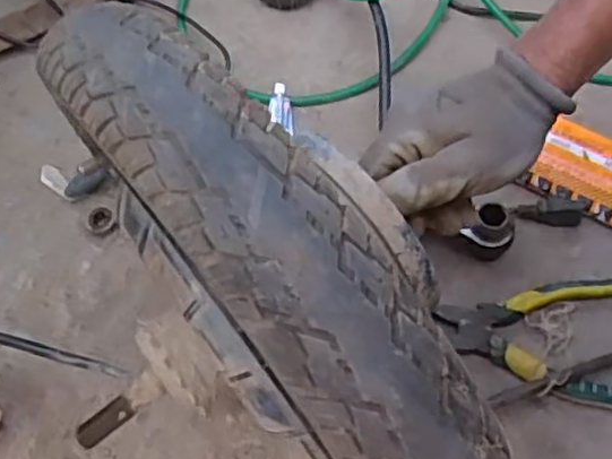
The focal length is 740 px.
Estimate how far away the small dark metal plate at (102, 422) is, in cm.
38.3
